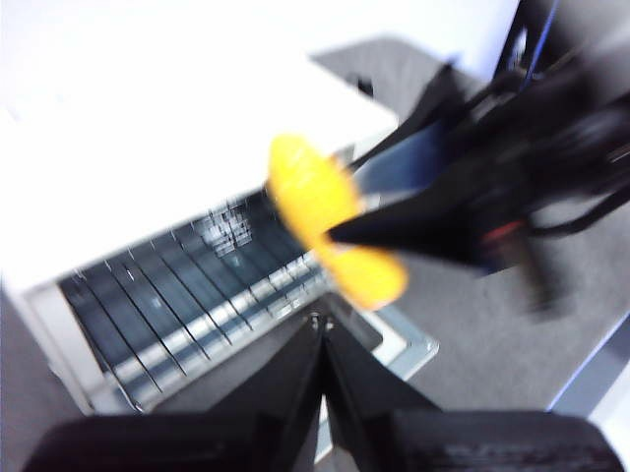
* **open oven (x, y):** (149, 129)
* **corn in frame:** yes
